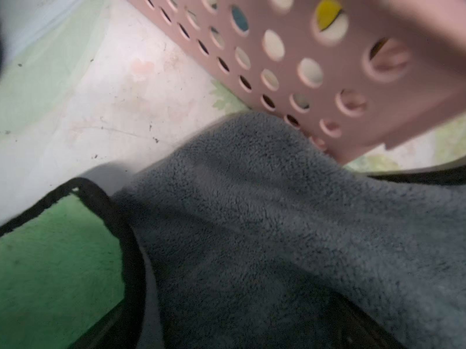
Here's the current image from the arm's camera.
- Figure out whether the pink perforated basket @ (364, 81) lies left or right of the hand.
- Right, judging by the image.
